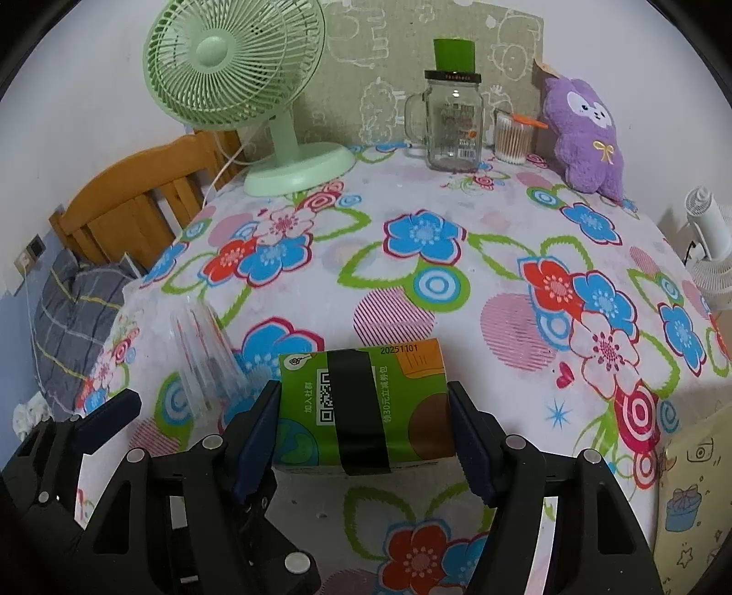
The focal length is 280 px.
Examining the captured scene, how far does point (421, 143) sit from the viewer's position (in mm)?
412

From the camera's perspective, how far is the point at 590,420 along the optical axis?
119 mm

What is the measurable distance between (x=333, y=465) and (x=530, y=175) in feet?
1.376

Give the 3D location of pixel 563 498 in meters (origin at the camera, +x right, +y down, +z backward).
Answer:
(0.061, 0.056, -0.055)

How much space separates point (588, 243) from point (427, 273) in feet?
0.617

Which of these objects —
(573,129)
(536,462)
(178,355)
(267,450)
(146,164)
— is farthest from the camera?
(146,164)

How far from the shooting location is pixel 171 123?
14.79 inches

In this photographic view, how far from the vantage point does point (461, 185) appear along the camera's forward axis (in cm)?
30.0

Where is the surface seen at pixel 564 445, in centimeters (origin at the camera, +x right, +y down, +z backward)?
(11.2, 7.3, -11.4)

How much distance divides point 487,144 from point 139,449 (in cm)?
53.4

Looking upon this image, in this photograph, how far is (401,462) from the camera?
0.303 ft

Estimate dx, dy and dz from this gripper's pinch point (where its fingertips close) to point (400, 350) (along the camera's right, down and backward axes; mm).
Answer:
(14, -21, 15)

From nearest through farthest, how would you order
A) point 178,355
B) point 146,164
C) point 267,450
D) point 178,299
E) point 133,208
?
point 267,450
point 178,355
point 178,299
point 146,164
point 133,208

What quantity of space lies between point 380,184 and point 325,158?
99mm

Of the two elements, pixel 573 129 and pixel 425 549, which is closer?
pixel 425 549

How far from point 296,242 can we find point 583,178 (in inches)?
15.43

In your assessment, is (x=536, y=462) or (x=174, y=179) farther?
(x=174, y=179)

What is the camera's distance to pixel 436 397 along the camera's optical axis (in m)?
0.102

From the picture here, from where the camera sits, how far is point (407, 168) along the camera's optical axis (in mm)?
343

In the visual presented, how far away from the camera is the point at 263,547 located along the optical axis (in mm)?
59

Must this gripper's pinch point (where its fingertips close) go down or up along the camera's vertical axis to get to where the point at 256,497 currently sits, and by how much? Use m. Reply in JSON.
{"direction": "down", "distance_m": 0.023}

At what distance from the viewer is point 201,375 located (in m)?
0.161

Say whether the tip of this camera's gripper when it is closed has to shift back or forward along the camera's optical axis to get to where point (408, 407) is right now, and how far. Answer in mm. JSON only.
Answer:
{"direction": "back", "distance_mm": 29}

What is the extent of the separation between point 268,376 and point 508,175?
14.58 inches

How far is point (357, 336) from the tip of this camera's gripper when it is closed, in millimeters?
56

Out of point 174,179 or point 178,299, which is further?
point 174,179

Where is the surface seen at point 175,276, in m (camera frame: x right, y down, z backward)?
(-0.204, -0.040, -0.254)
